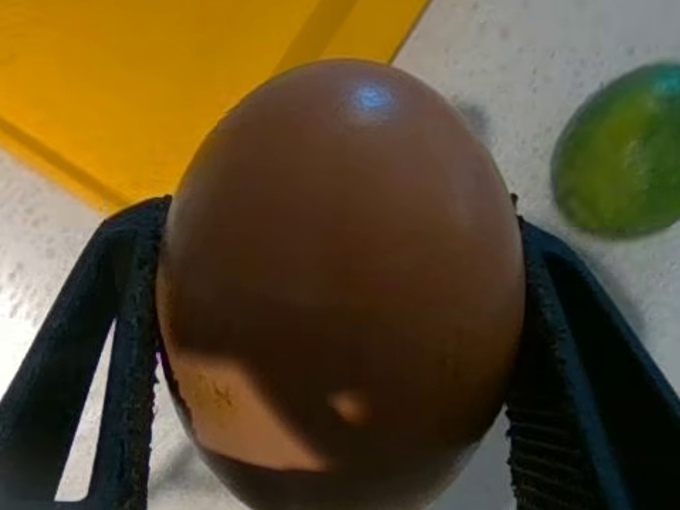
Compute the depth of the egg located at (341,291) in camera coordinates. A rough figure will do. It's 9 cm away.
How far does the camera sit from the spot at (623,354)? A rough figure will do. Maybe 10 cm.
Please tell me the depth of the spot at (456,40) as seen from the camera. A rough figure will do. The depth is 42 cm.
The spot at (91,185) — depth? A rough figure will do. The camera is 39 cm from the spot at (91,185).
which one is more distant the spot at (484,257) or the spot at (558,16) The spot at (558,16) is deeper.
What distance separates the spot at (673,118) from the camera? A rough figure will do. Somewhere near 39 cm.
